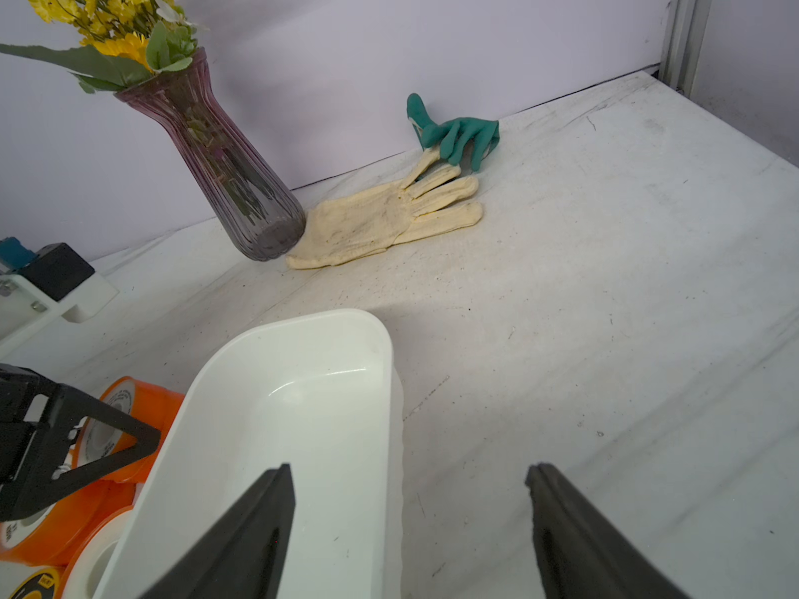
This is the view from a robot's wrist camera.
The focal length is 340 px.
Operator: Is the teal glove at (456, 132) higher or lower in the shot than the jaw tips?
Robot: Higher
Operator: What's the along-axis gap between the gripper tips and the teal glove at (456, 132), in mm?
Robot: Roughly 386 mm
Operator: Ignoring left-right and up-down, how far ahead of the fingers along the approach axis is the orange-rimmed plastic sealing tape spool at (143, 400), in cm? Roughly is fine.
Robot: Roughly 14 cm
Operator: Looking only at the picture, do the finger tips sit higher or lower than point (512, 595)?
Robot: Higher
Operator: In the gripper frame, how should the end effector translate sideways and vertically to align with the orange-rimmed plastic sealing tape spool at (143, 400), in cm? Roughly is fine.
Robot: Left 21 cm, then down 10 cm
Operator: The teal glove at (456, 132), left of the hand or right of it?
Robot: Right
